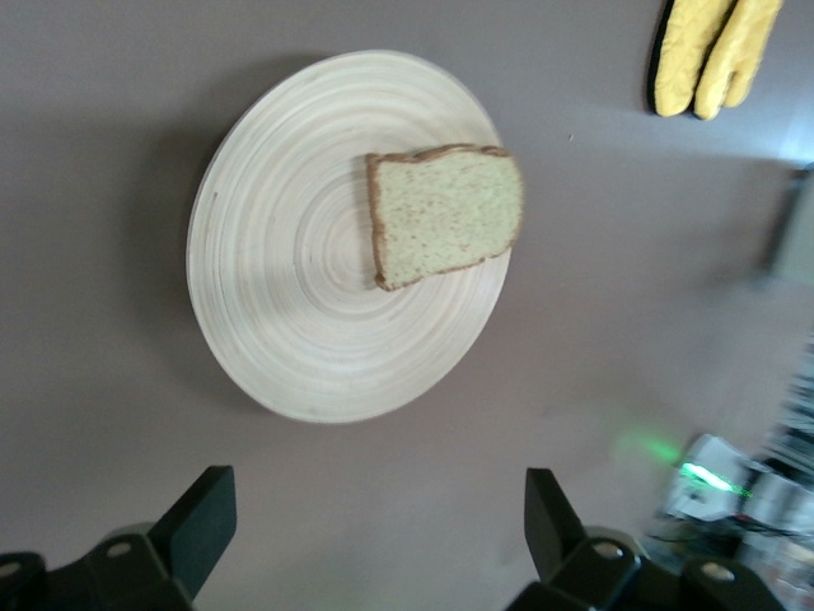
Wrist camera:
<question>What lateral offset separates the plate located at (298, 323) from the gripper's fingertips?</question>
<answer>left 3.3 inches</answer>
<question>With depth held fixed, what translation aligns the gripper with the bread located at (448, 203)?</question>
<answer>right 1.7 inches, up 5.2 inches</answer>
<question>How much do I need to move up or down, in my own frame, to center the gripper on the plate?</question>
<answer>up 1.2 inches</answer>
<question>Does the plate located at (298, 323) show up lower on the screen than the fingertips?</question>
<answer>no</answer>
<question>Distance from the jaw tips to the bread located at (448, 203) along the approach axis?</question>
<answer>10.8 inches</answer>
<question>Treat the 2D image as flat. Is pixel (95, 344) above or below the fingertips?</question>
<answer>above</answer>
